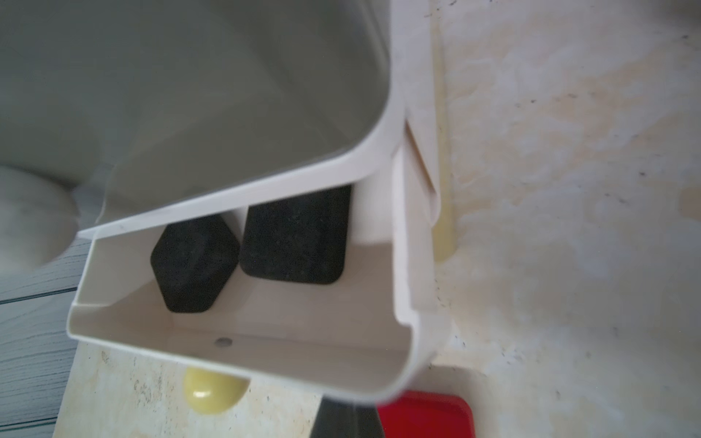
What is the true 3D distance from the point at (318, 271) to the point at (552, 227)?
About 14.4 cm.

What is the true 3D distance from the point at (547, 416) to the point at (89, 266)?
About 28.0 cm.

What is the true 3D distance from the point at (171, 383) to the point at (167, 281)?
About 22.1 cm.

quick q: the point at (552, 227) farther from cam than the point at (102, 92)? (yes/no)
Yes.

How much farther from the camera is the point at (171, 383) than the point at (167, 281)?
About 14.0 cm.

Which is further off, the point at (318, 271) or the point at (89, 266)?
The point at (89, 266).

